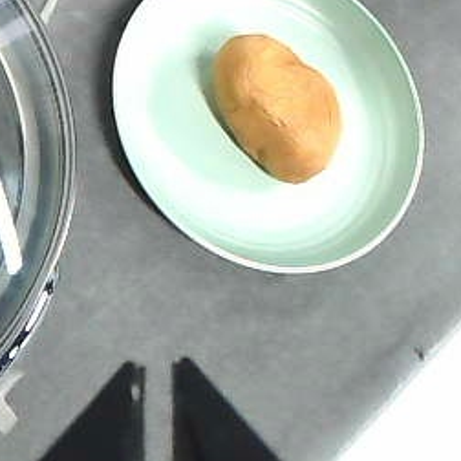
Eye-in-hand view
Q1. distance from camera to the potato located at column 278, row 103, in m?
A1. 0.475 m or so.

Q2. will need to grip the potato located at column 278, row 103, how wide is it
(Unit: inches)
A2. 2.4 in wide.

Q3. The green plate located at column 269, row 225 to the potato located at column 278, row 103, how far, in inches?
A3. Best guess: 3.0 in.

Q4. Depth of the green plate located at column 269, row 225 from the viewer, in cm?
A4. 49.8 cm.

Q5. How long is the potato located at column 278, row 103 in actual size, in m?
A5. About 0.090 m, I think.

